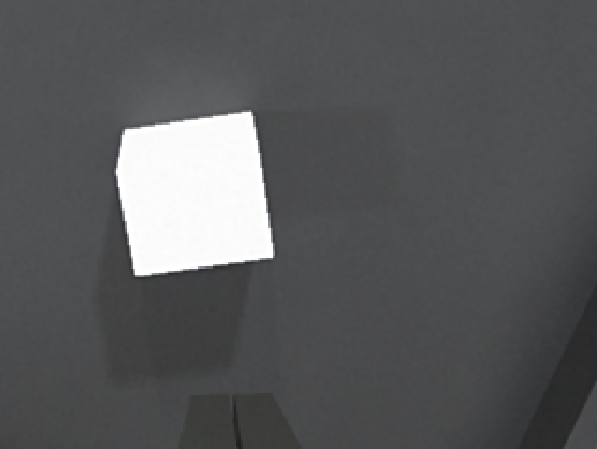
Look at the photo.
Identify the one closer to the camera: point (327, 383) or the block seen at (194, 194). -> the block seen at (194, 194)
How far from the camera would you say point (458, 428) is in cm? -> around 31.0 centimetres
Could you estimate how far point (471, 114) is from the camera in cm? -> around 27.7 centimetres
